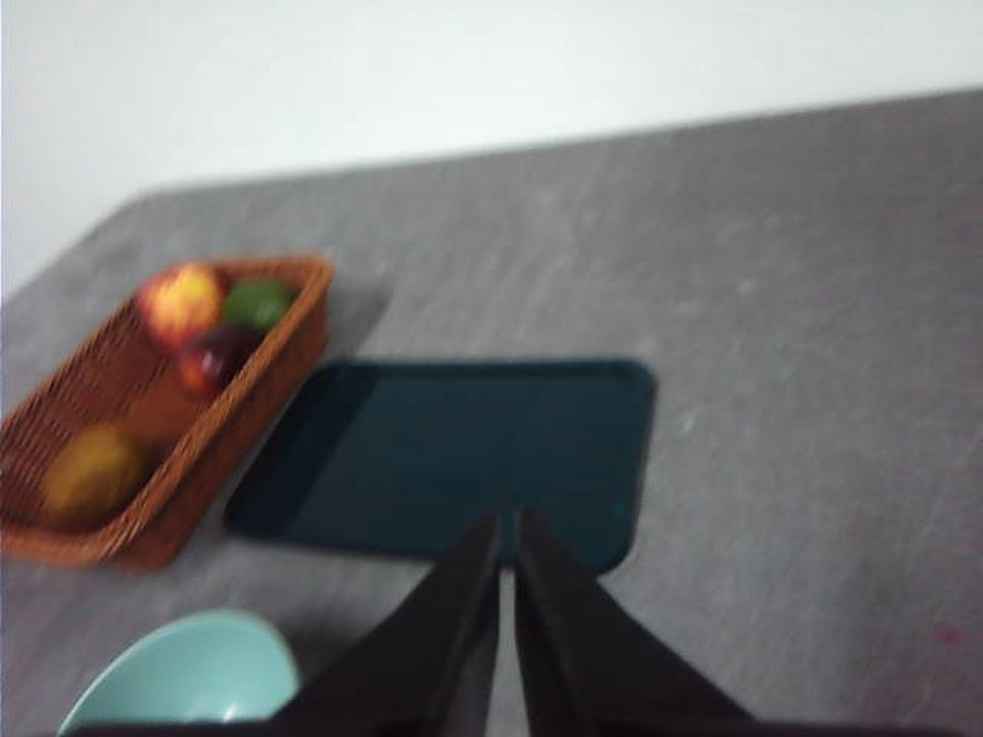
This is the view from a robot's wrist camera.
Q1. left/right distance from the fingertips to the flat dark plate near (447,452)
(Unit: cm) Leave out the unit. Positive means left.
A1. +3.7

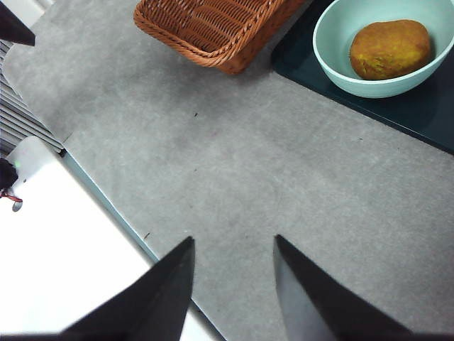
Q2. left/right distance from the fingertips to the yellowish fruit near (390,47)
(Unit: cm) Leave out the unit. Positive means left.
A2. -14.1

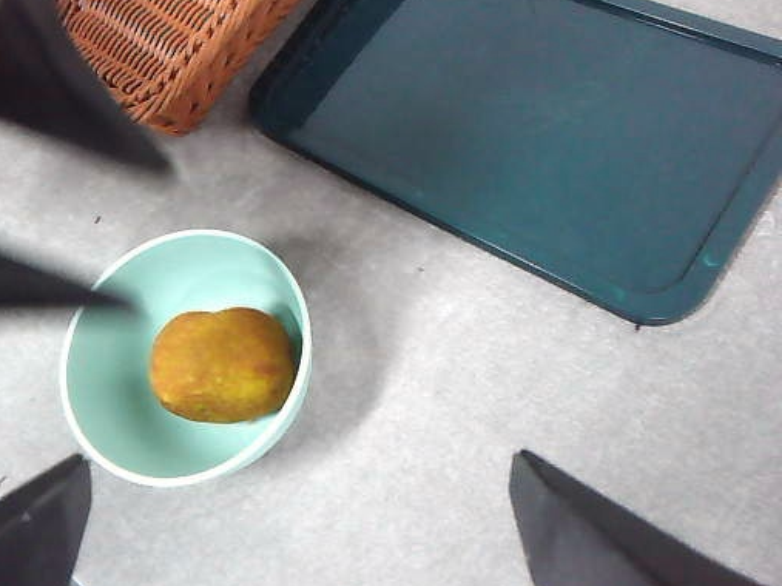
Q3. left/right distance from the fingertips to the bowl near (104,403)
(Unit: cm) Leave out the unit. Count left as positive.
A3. +9.1

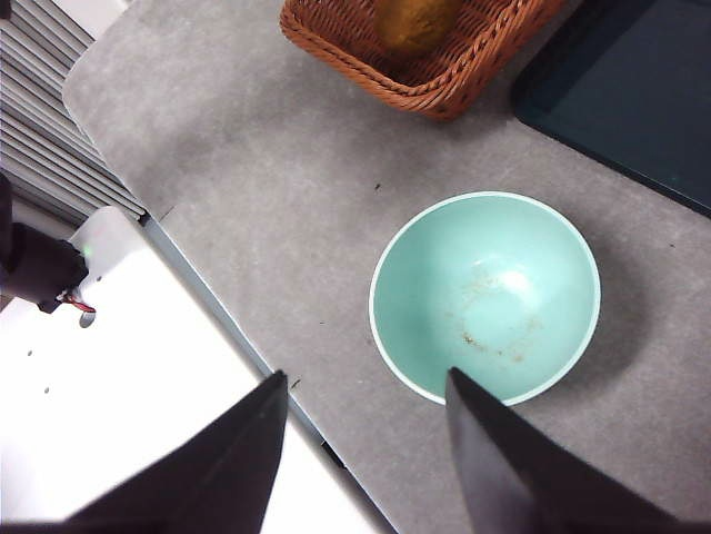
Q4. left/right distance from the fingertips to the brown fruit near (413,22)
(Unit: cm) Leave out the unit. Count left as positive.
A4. -3.6

